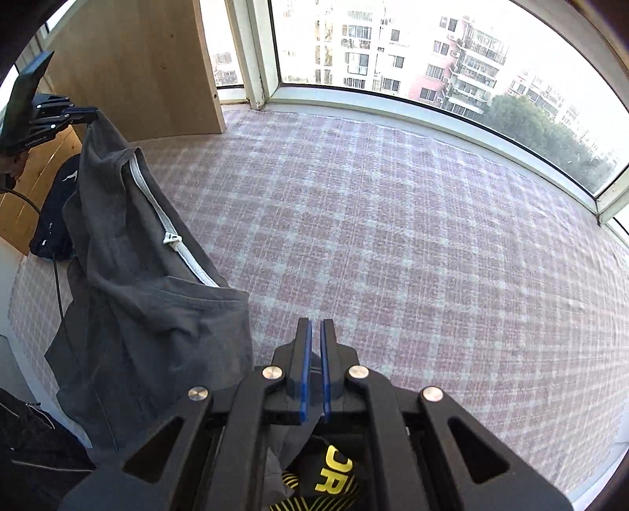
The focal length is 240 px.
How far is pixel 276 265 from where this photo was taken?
29.0 cm

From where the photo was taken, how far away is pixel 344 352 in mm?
93

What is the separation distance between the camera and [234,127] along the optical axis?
0.40m

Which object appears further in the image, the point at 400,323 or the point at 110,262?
the point at 400,323

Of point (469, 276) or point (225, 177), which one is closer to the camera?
point (469, 276)

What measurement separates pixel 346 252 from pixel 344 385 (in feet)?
0.74

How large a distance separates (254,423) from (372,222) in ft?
0.94

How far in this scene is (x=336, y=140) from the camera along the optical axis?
1.201ft

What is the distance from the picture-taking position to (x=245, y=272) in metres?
0.29

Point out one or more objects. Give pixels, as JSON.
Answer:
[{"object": "black shirt", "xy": [334, 476]}]

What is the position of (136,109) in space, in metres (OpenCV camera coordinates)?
(-0.432, -0.370, 0.372)

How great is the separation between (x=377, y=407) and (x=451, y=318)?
0.25 m

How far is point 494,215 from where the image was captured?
1.002 ft

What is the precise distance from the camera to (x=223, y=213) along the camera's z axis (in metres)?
0.32

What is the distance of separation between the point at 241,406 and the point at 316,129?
0.42 meters

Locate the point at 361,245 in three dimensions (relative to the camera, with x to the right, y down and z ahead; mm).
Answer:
(58, -21, 295)

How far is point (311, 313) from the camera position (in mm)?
268

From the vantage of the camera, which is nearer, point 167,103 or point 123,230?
point 123,230
